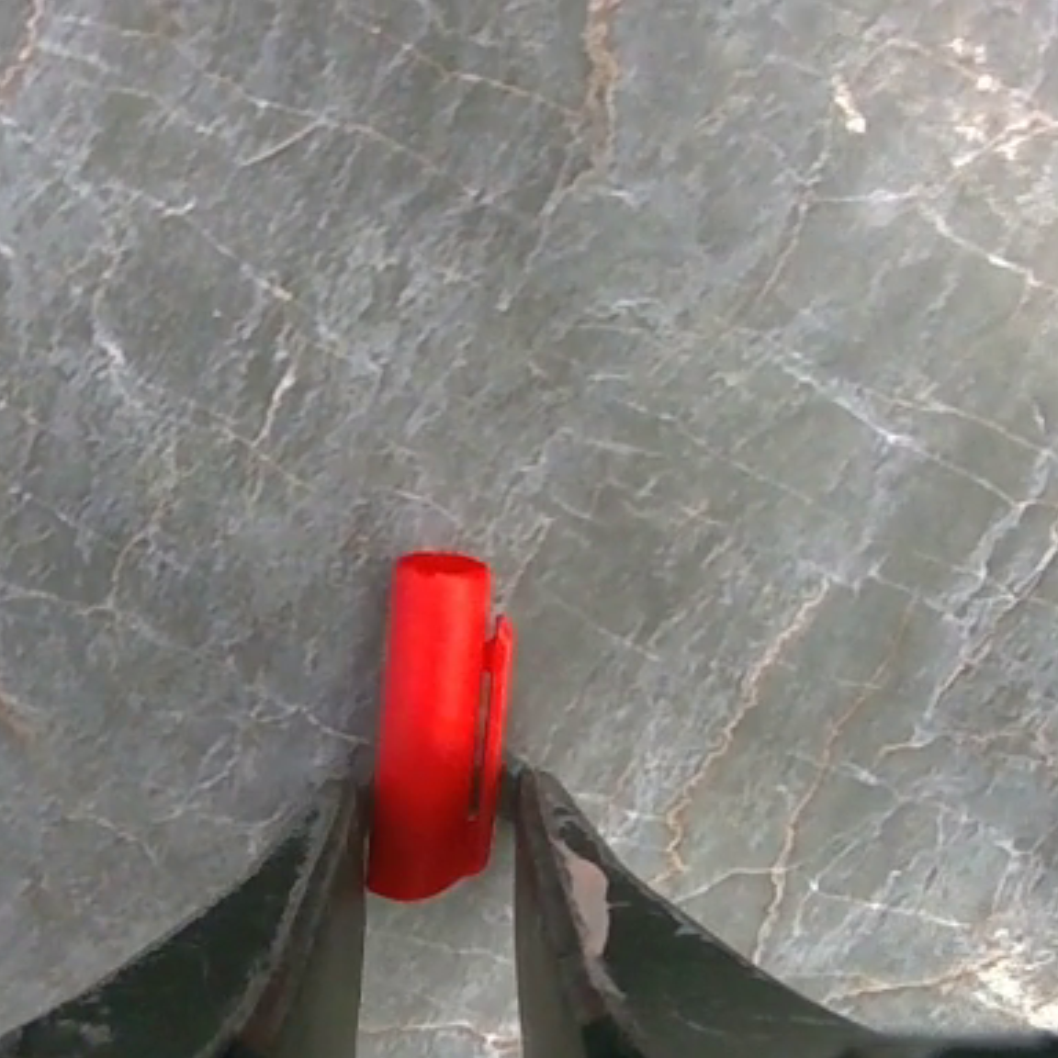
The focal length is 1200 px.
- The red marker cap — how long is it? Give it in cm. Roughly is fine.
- approximately 4 cm
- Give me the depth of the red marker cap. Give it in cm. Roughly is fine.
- approximately 14 cm
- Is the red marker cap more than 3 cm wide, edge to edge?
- no
